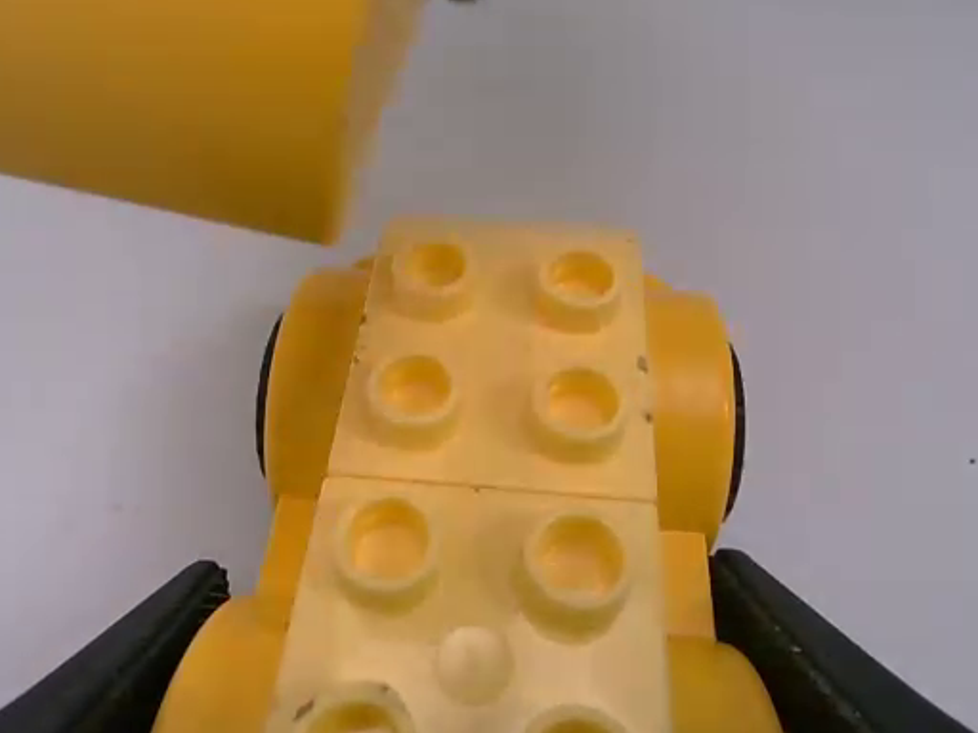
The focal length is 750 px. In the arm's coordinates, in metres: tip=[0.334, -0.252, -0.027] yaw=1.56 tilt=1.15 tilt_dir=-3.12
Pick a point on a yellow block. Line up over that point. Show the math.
Yellow block: pixel (117, 44)
Spot straight below the gripper: (463, 598)
Gap right in the image ≈ -0.014 m
Gap up in the image ≈ 0.008 m
Image right, in the arm's axes = (cos(yaw), sin(yaw)) = (cos(1.56), sin(1.56)) = (0.011, 1.000)
Image up, in the arm's axes = (-sin(yaw), cos(yaw)) = (-1.000, 0.011)
Move = gap right * image right + gap up * image up = -0.014 * (0.011, 1.000) + 0.008 * (-1.000, 0.011) = (-0.008, -0.014) m
Target = tip + move = (0.334, -0.252) + (-0.008, -0.014) = (0.326, -0.266) m
Length of the move = sqrt((-0.008)^2 + (-0.014)^2) = 0.016 m
Lined up before moving (within 0.02 m)? 0.016 < 0.02, so yes
